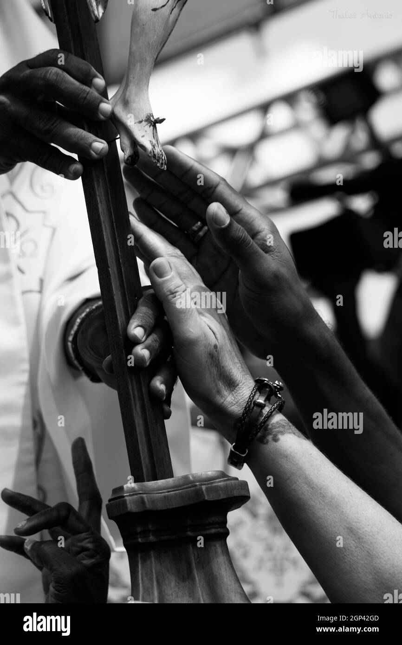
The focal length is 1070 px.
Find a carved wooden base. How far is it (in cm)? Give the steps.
Position in the image: (180, 537)
Opposite edges: (165, 480), (197, 601)
Span in pixels = √((197 - 165)² + (601 - 480)²) = 125 px
Actual span ≈ 8.5 cm
Depth = focal length · actual span / span in pixels = 1070 · 8.5 / 125 = 72.8 cm
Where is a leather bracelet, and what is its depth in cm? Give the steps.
Position in the image: (255, 418)
Opposite edges: (231, 465), (275, 380)
Span in pixels = √((275 - 231)² + (465 - 380)²) = 96 px
Actual span ≈ 7.1 cm
Depth = focal length · actual span / span in pixels = 1070 · 7.1 / 96 = 79.1 cm
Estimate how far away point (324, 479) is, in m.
0.788
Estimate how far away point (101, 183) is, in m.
0.776
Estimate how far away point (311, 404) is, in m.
0.994
